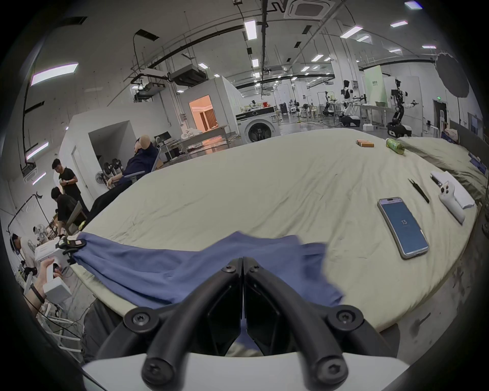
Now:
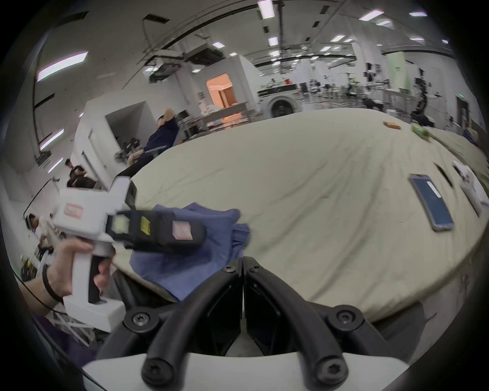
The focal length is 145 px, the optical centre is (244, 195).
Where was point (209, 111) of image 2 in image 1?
[188, 135]
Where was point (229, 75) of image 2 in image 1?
[210, 97]
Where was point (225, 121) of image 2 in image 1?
[206, 143]
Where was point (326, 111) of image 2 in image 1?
[301, 134]
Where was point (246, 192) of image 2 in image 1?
[209, 229]
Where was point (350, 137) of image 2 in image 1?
[319, 163]
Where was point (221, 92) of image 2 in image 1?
[203, 113]
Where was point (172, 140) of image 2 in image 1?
[150, 166]
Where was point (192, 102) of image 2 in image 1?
[174, 124]
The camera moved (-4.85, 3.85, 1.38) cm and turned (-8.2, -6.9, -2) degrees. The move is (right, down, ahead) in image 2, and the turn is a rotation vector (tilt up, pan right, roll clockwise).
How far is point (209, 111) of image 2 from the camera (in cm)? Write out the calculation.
Same point in image 1: (188, 135)
Lens distortion: too large to triangulate
Depth by eye ≈ 217.1 cm
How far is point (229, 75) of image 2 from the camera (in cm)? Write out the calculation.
Same point in image 1: (210, 97)
Lens distortion: too large to triangulate
Depth by eye ≈ 516.7 cm
